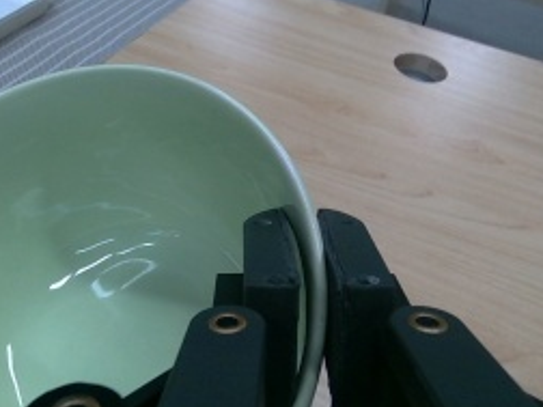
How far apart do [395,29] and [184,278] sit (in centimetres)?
40.9

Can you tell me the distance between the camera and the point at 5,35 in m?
0.380

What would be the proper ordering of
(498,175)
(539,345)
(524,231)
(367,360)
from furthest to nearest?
(498,175)
(524,231)
(539,345)
(367,360)

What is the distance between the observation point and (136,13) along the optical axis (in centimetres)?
43.8

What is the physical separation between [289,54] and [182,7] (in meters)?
0.123

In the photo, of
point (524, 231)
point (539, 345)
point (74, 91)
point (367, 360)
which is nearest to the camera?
point (367, 360)

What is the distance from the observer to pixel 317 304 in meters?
0.085

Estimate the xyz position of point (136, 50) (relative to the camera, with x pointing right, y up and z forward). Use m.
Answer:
(-0.114, 0.129, 0.397)

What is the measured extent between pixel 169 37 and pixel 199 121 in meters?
0.314

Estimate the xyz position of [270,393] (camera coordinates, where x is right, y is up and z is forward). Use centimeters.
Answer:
(0.0, -3.1, 7.6)

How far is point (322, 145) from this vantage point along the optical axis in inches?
13.53

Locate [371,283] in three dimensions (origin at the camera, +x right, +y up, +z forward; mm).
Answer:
(17, -13, 77)

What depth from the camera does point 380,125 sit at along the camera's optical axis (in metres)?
0.369

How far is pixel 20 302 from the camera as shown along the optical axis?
15.4 centimetres

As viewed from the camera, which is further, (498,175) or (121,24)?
(121,24)

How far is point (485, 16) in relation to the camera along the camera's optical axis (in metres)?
2.150

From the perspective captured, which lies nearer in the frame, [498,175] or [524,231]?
[524,231]

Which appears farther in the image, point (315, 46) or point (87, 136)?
point (315, 46)

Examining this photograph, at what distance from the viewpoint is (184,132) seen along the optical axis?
0.472 feet

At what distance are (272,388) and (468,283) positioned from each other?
231mm

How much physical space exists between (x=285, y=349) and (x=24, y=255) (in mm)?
118

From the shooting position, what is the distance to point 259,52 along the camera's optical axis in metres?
0.419

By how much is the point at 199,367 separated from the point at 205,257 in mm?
105
